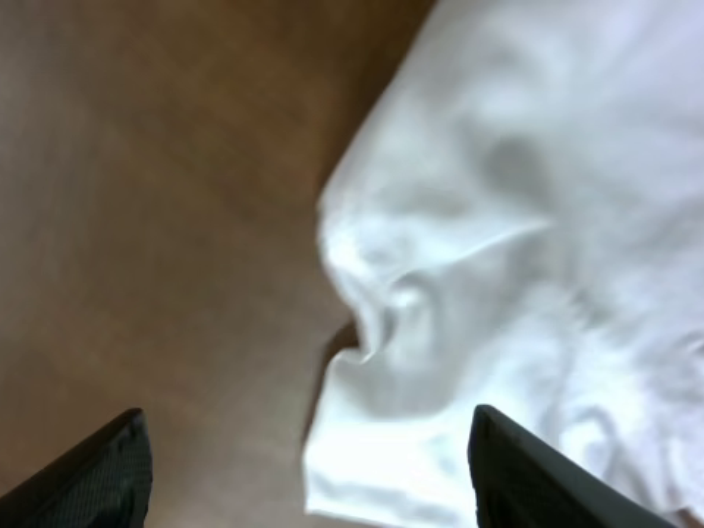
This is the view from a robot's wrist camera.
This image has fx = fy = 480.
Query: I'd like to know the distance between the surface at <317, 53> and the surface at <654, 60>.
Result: 9.2 centimeters
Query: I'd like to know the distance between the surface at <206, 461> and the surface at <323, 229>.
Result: 10.9 centimeters
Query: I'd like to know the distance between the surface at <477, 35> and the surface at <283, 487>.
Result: 17.9 centimeters
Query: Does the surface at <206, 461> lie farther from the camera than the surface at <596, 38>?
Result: yes
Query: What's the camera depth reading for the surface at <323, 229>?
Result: 14.7 centimeters
